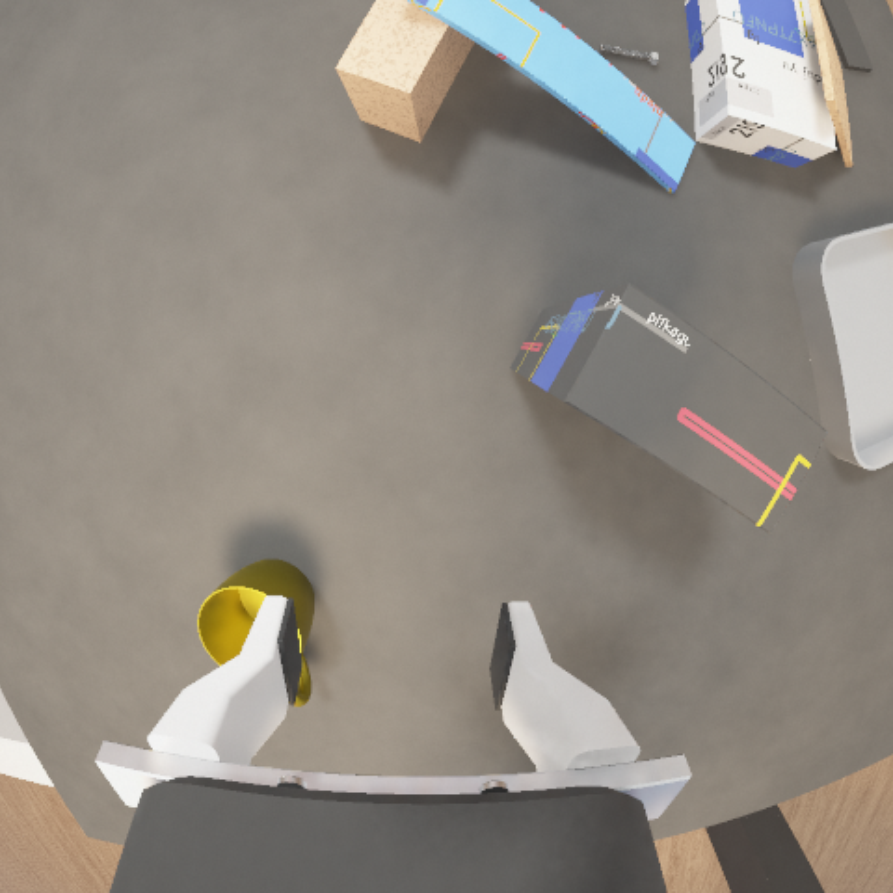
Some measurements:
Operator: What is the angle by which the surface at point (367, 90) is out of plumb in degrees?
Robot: 0
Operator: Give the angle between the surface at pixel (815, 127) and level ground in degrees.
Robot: 0
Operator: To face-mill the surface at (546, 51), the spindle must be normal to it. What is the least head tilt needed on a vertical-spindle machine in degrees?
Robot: 26
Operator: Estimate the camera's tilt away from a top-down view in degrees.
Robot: 12
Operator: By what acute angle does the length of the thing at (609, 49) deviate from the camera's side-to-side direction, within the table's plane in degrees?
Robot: 5
